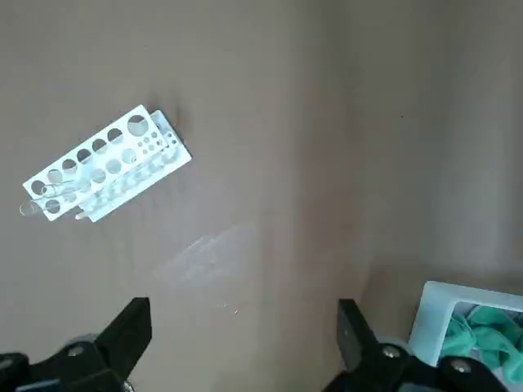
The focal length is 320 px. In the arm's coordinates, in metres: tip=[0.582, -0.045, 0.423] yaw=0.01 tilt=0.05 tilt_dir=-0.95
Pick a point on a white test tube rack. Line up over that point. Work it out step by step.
White test tube rack: at (102, 175)
Where the gripper would land: (255, 189)
Error right in the picture ~ -0.226 m
Error up in the picture ~ 0.036 m
Picture right, in the arm's axes = (cos(yaw), sin(yaw)) = (cos(0.01), sin(0.01)) = (1.000, 0.010)
Picture up, in the arm's axes = (-sin(yaw), cos(yaw)) = (-0.010, 1.000)
Move = error right * picture right + error up * picture up = -0.226 * (1.000, 0.010) + 0.036 * (-0.010, 1.000) = (-0.226, 0.034) m
New position = tip + move = (0.582, -0.045) + (-0.226, 0.034) = (0.356, -0.011) m
Distance to move = sqrt((-0.226)**2 + 0.034**2) = 0.229 m
Lined up to begin with (within 0.02 m)? 0.229 >= 0.02, so no
